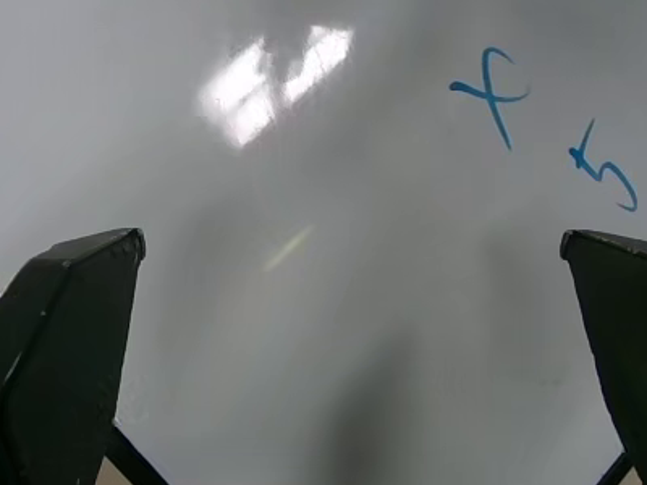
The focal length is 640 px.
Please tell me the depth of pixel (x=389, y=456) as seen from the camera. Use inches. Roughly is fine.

~6 in.

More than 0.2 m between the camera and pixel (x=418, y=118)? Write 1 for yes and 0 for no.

0

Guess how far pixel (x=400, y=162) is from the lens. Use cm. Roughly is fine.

~16 cm.

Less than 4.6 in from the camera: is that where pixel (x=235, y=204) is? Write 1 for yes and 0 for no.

0

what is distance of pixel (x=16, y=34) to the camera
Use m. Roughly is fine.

~0.14 m.

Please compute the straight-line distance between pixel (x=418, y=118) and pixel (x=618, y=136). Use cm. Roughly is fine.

~6 cm.

